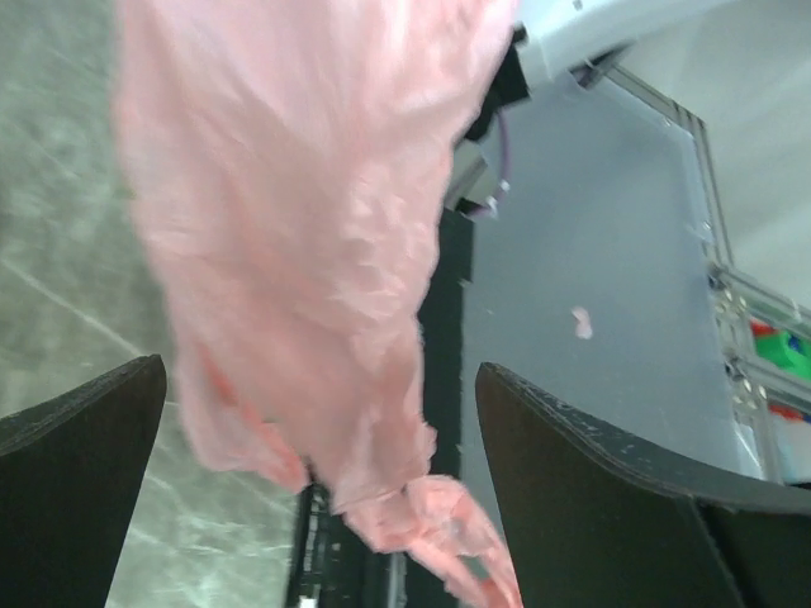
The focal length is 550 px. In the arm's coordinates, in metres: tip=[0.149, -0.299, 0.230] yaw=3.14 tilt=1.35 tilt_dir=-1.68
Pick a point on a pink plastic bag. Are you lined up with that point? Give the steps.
Pink plastic bag: at (355, 88)
Where the gripper would land if lowered straight down: (173, 474)
Offset right in the image ≈ -0.018 m (as if seen from straight overhead; perspective puts the point's pixel right of the landing spot)
Offset up in the image ≈ 0.042 m
Image right, in the arm's axes = (cos(yaw), sin(yaw)) = (cos(3.14), sin(3.14)) = (-1.000, 0.002)
Image up, in the arm's axes = (-sin(yaw), cos(yaw)) = (-0.002, -1.000)
Move = offset right × image right + offset up × image up = -0.018 × (-1.000, 0.002) + 0.042 × (-0.002, -1.000) = (0.018, -0.042) m
Target = tip + move = (0.149, -0.299) + (0.018, -0.042) = (0.167, -0.341) m
Distance to move = √(0.018² + (-0.042)²) = 0.046 m
Lined up (within 0.02 m)? 0.046 ≥ 0.02, so no
